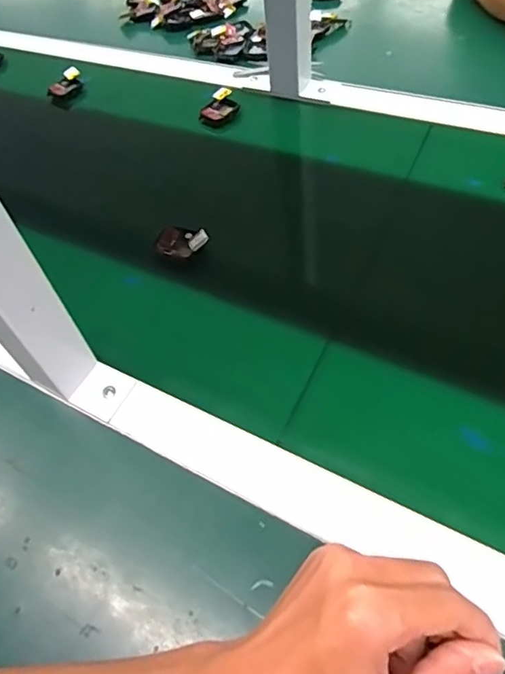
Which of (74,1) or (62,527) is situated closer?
(62,527)

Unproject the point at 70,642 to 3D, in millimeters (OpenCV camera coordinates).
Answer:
(-107, 176, 330)

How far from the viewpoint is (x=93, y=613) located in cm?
33.7

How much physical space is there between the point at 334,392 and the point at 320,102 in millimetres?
391

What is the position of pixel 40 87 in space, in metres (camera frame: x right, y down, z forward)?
(-0.321, -0.378, 0.736)

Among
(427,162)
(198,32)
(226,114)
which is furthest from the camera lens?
(198,32)

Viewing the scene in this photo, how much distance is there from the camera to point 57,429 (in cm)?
39.6

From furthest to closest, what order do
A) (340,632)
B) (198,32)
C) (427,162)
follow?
(198,32) > (427,162) > (340,632)

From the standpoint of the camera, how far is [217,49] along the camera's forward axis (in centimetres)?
67.2

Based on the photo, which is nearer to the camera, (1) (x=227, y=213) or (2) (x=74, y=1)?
(1) (x=227, y=213)

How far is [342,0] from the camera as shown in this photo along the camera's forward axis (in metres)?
0.751

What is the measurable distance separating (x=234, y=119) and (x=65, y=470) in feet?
1.433

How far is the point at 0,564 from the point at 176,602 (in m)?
0.118

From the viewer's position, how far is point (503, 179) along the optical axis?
504mm

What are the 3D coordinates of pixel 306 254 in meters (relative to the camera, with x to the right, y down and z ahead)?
(0.086, -0.136, 0.840)

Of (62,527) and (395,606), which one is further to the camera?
(62,527)

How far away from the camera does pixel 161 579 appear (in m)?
0.342

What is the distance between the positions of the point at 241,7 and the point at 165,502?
0.737 meters

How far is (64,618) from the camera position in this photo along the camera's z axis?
337 millimetres

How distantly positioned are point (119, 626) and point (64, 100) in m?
0.613

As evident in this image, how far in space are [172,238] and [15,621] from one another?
1.047 ft

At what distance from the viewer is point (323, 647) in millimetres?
257

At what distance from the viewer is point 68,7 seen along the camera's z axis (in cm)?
108.7
